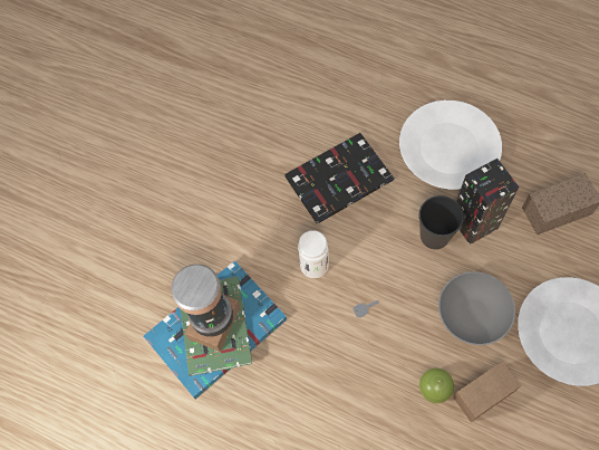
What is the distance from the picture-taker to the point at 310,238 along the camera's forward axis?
148.6cm

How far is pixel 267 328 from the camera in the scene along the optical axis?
1.522 meters

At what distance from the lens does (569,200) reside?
1557mm

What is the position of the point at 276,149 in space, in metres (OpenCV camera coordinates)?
(-0.054, -0.174, 1.718)

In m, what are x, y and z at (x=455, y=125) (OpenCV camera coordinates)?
(0.361, -0.229, 1.717)

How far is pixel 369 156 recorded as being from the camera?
1686 millimetres

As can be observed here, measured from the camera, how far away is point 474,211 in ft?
4.879

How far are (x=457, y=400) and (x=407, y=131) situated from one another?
0.610 metres

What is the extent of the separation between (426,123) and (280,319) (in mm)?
574

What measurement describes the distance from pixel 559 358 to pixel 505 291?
0.552ft

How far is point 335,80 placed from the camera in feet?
5.857

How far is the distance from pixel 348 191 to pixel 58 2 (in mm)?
914

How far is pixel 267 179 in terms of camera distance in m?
1.687

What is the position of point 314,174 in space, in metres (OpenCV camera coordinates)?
(0.033, -0.113, 1.674)

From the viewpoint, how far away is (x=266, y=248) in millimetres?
1620

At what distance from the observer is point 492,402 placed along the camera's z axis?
1.411m
